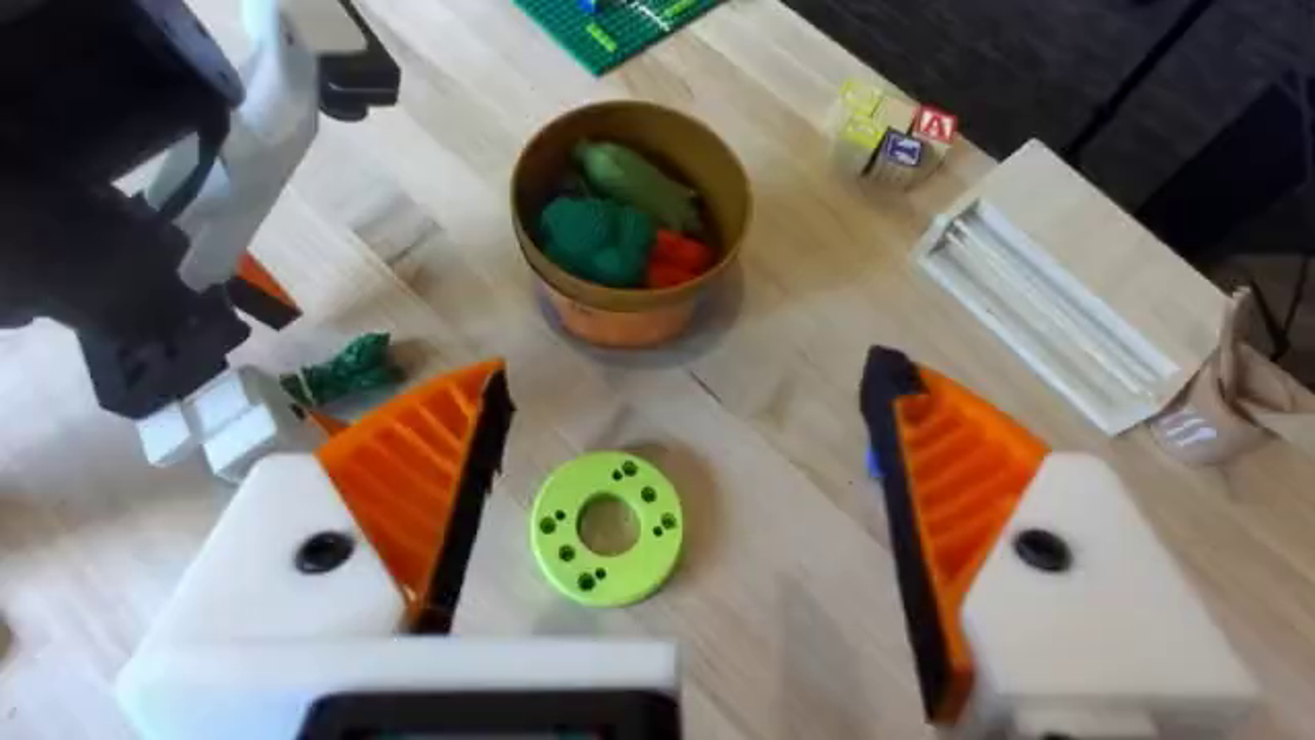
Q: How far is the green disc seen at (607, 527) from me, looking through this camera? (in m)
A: Roughly 0.457 metres.
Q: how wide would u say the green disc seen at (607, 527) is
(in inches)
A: Roughly 3.5 inches.
